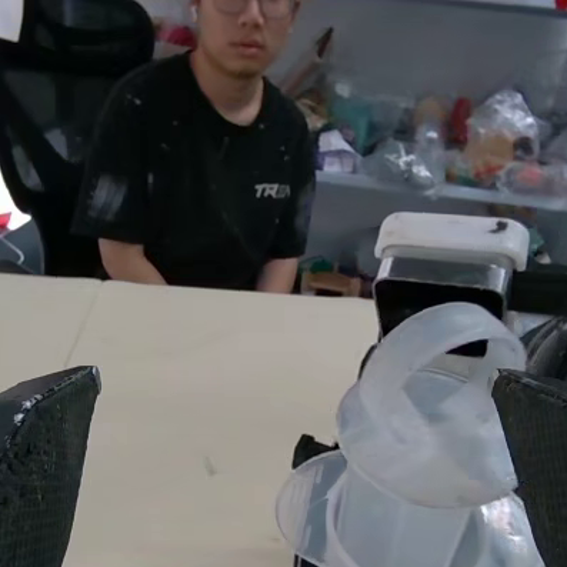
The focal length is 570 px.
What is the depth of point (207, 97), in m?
0.88
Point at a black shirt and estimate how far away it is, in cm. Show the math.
Location: (187, 184)
Edges: (94, 141), (309, 212)
Apparent span = sqrt((309 - 94)^2 + (212 - 141)^2) = 226 px
Real span ≈ 37.7 cm
Depth = focal length * real span / apparent span = 570 * 37.7 / 226 = 95.1 cm
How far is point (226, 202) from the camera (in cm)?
92.1
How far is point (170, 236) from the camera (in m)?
0.93
